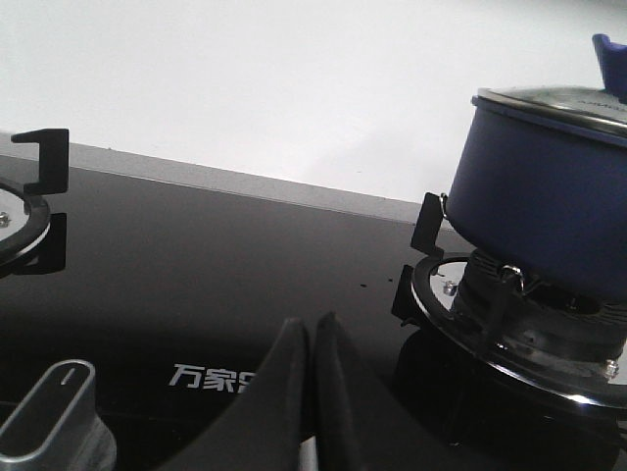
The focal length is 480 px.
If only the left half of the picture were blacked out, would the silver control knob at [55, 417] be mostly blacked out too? Yes
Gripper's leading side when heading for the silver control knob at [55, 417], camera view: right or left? Left
